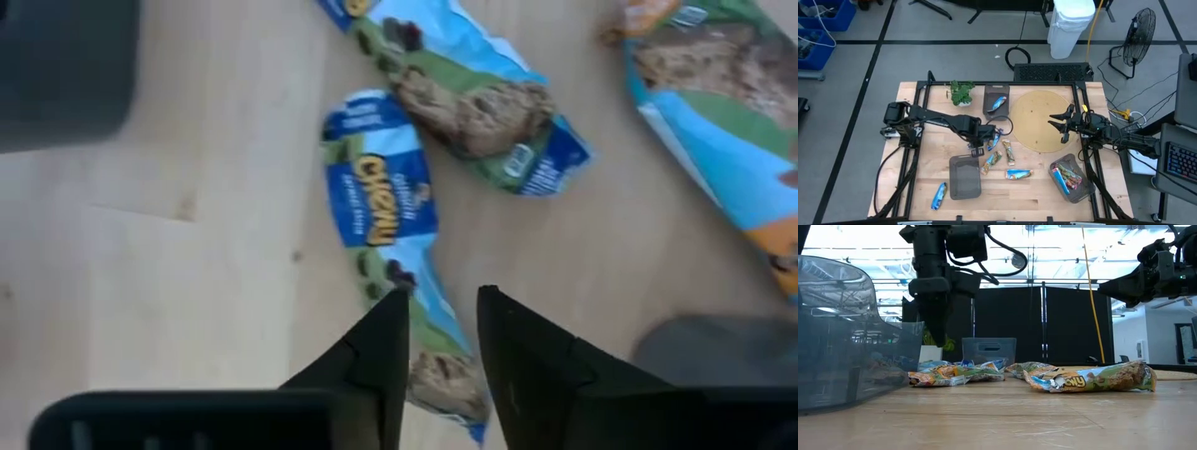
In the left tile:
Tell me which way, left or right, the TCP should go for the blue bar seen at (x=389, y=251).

Hmm, left.

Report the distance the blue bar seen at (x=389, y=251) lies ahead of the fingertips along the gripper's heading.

0.028 m or so.

